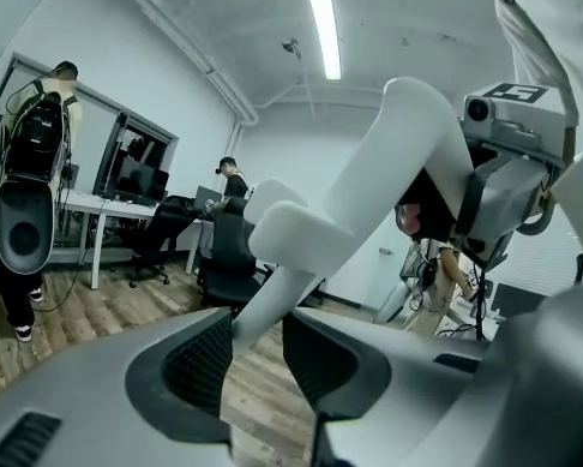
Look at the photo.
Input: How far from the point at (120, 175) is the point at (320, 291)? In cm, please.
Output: 318.3
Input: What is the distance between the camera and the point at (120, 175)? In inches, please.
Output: 49.4
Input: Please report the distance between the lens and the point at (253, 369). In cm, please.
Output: 108.4
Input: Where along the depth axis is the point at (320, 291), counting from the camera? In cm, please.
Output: 299.9
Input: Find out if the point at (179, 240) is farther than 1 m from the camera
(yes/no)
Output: yes
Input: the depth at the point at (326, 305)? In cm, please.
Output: 268.7
